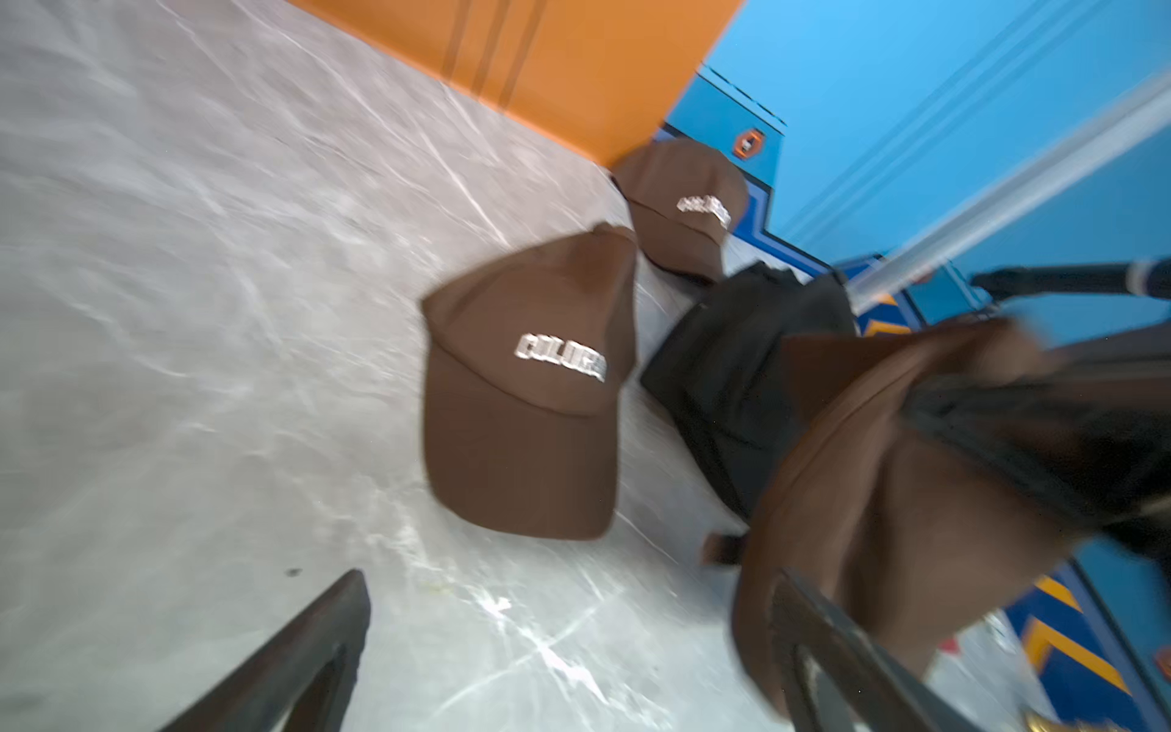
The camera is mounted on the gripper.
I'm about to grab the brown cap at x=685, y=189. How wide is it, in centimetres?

17.0 centimetres

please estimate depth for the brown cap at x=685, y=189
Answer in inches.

21.4 inches

